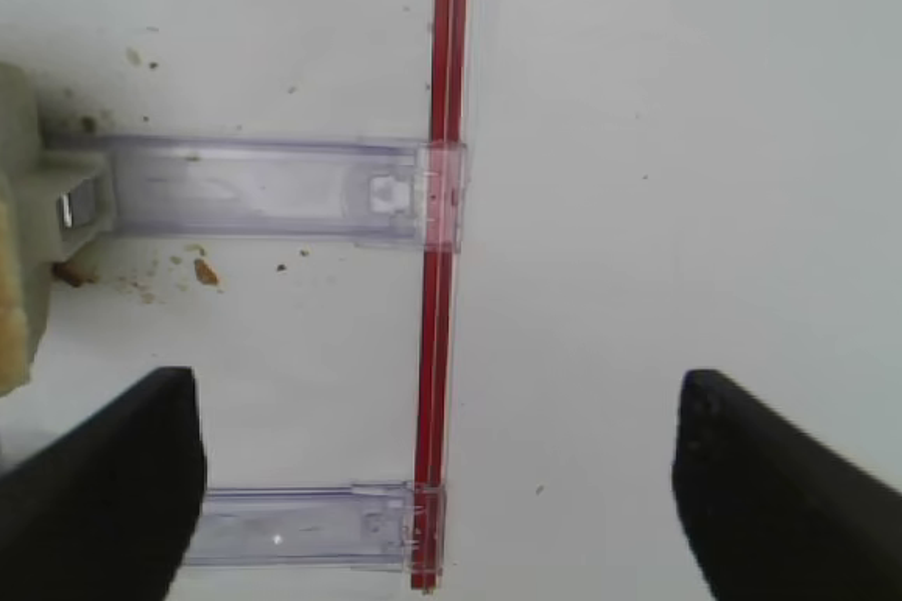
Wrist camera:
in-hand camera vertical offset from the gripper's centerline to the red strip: 14.4 cm down.
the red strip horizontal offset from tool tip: 0.3 cm left.
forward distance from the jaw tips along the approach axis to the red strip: 13.9 cm.
